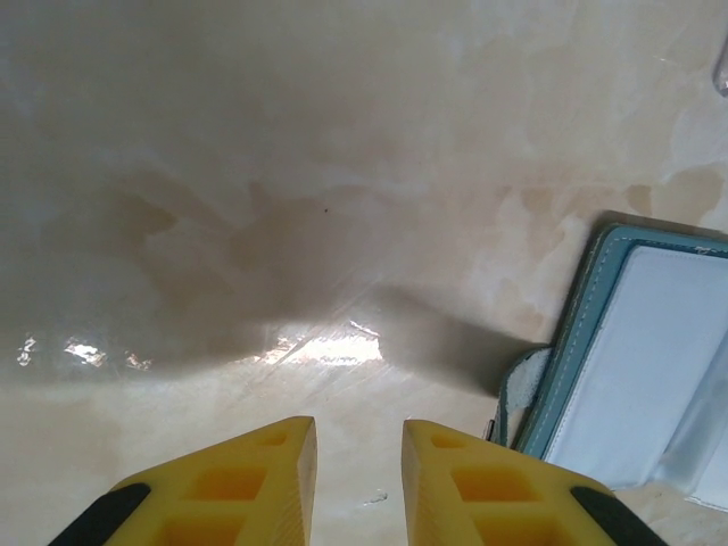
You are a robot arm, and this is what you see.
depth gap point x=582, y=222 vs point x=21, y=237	0.043 meters.
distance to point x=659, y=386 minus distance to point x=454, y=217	0.040 meters.
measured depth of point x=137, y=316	0.097 meters.
